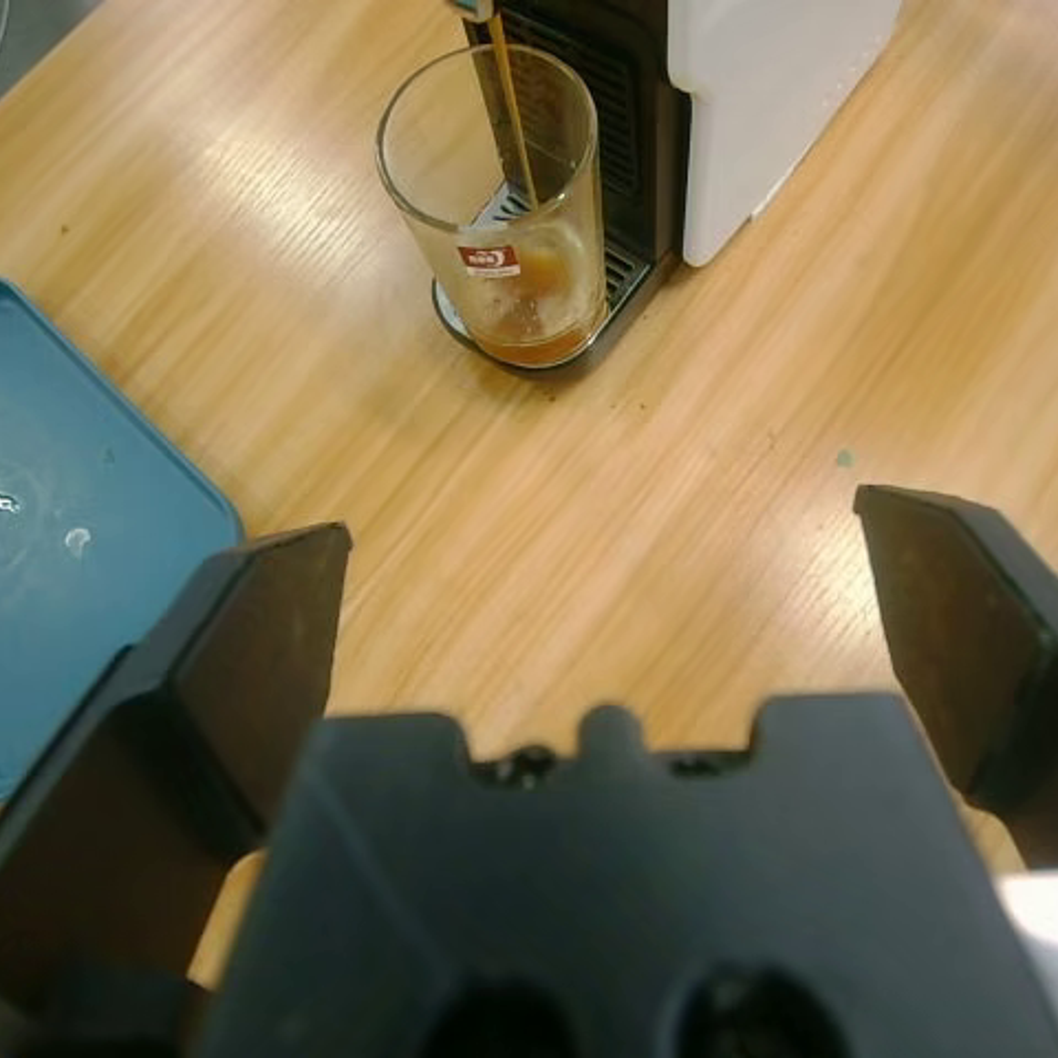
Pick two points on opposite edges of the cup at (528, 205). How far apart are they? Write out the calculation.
Physical size ≈ 6.5 cm
Opposite edges: (402, 213), (598, 202)
Size in pixels = √((598 - 402)² + (213 - 202)²) = 196 px
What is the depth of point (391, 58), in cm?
35.8
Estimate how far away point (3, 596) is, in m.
0.298
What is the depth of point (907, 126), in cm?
32.8
